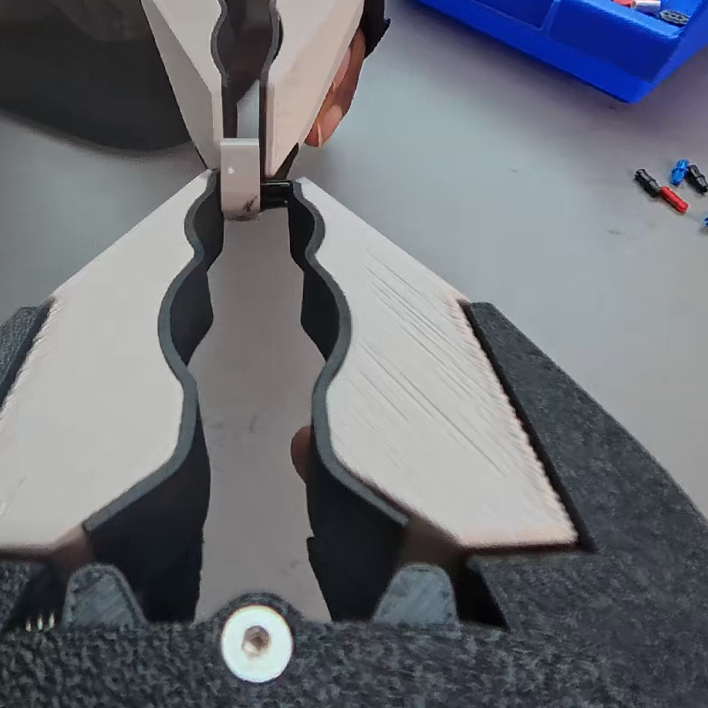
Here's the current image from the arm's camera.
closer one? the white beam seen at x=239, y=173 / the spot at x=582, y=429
The spot at x=582, y=429
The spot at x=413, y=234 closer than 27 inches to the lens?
Yes
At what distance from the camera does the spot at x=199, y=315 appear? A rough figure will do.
~4 inches
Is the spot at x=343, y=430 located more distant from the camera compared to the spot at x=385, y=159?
No
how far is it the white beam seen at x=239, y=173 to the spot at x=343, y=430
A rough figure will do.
~3 inches
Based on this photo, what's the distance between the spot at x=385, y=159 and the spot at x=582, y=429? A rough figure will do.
~10 inches
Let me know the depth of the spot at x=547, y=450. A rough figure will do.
~3 inches
